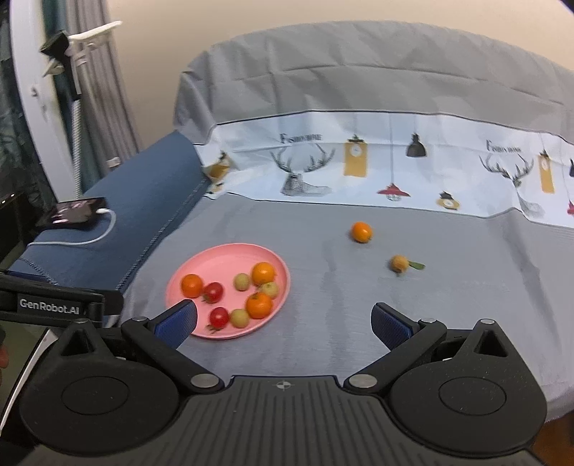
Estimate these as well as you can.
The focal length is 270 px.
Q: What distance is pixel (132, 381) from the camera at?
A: 5.1 cm
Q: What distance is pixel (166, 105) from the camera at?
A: 92.5 cm
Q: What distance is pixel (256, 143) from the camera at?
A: 74.0 cm
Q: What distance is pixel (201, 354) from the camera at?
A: 33.8 cm
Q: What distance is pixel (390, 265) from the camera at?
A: 42.5 cm
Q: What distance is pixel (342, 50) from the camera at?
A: 57.5 cm
